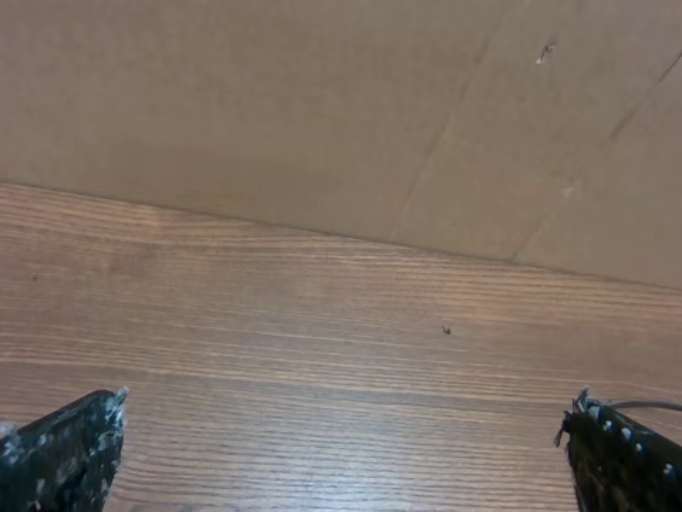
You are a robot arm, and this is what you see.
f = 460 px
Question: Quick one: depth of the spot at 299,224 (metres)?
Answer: About 0.471 metres

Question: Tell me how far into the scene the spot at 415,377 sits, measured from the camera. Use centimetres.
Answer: About 40.2 centimetres

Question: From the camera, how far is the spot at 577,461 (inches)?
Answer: About 3.6 inches

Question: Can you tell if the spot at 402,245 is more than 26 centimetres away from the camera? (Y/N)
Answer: Y

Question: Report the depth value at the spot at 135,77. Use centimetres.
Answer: About 35.3 centimetres

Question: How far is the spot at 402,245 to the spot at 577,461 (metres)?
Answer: About 0.406 metres

